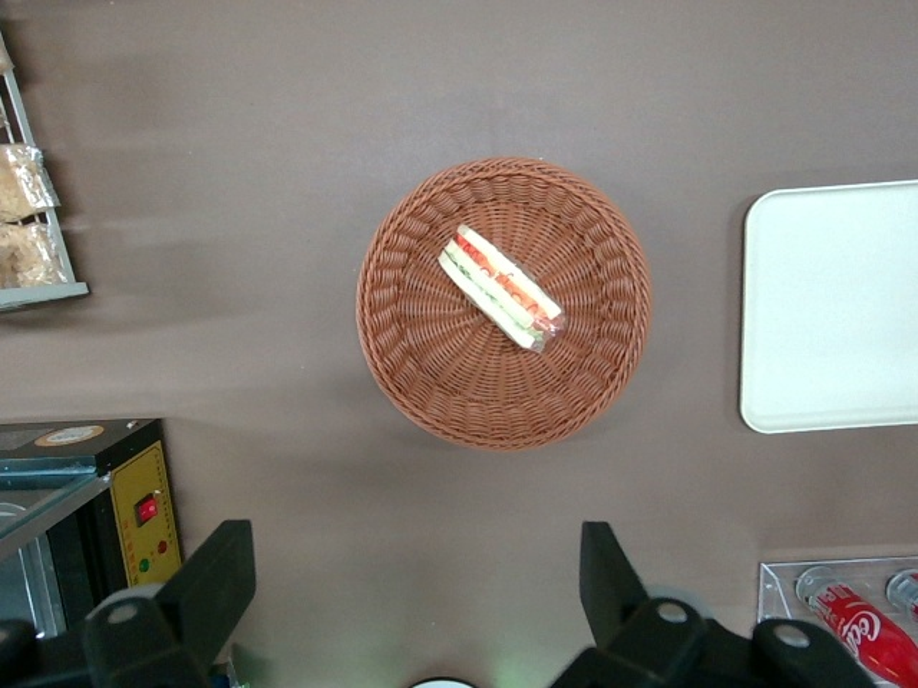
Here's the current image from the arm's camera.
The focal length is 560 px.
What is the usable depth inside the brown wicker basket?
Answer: 46 mm.
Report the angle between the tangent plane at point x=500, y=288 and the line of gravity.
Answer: 49 deg.
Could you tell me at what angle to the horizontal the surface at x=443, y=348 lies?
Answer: 0 deg.
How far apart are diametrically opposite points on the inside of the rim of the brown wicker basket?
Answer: 276 mm.
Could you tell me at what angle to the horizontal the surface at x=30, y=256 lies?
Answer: 11 deg.
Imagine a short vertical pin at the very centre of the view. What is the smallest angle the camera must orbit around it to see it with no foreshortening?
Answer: 80 deg.
